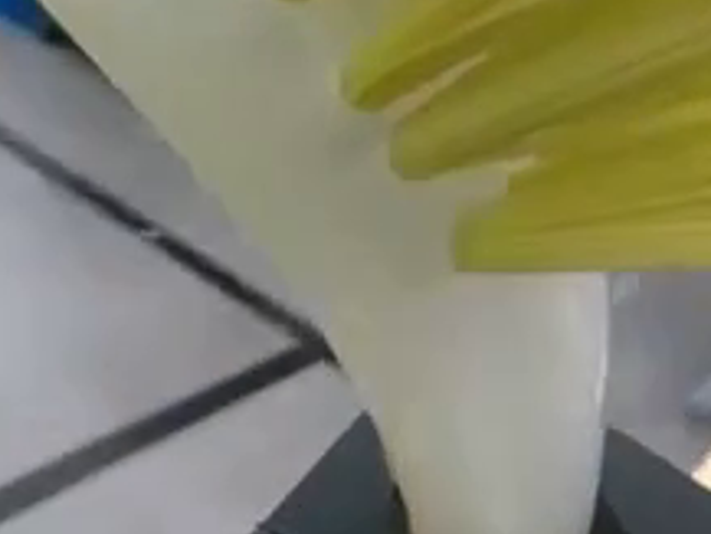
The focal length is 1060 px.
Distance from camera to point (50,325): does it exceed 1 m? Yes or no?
yes
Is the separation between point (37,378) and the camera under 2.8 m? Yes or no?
yes
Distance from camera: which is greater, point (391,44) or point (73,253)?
point (73,253)
